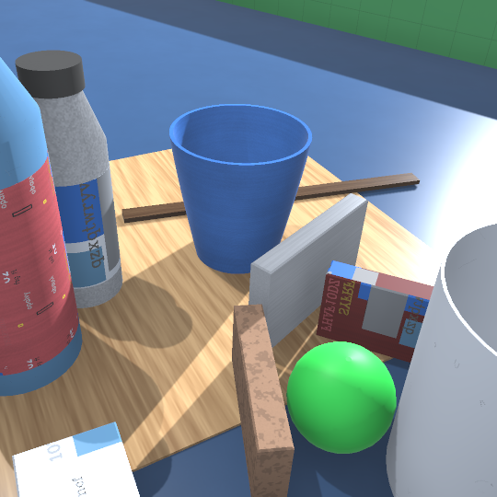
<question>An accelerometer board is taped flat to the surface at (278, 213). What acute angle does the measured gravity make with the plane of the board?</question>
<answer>10 degrees.</answer>
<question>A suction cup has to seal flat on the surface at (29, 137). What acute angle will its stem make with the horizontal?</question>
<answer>0 degrees.</answer>
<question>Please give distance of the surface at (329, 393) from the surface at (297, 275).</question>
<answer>7.7 cm.</answer>
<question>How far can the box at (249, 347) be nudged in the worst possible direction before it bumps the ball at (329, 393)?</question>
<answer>0.5 cm.</answer>
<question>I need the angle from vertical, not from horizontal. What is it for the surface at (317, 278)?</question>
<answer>0 degrees.</answer>
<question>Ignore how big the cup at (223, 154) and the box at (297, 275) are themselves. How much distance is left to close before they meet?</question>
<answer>2.4 cm.</answer>
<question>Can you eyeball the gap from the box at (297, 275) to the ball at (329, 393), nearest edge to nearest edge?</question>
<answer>3.1 cm.</answer>
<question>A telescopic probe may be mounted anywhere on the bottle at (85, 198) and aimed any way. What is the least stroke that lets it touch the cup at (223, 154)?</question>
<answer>3.7 cm.</answer>
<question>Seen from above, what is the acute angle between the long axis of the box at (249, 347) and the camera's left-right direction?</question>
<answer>83 degrees.</answer>
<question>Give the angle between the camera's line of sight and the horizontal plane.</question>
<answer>36 degrees.</answer>
